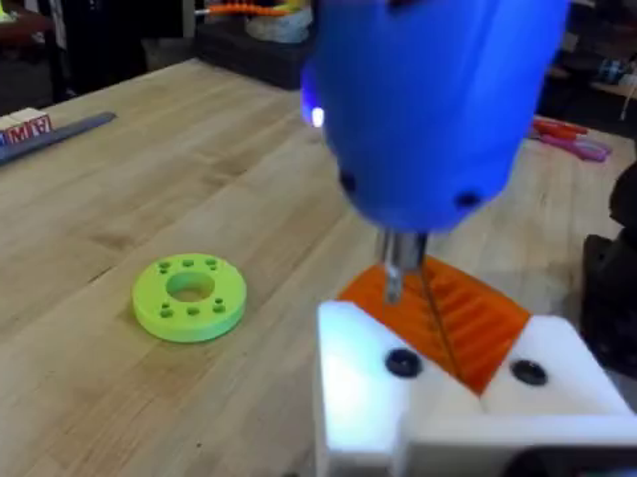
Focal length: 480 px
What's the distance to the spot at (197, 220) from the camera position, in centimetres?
48.5 centimetres or so.

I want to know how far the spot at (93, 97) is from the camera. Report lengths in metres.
0.703 metres, roughly.

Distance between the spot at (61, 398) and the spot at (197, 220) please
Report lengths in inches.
roughly 8.7 inches

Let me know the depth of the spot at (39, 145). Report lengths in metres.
The spot at (39, 145) sits about 0.553 metres away.

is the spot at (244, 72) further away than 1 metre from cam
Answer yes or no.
no

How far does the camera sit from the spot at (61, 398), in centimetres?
The depth is 30.6 centimetres.

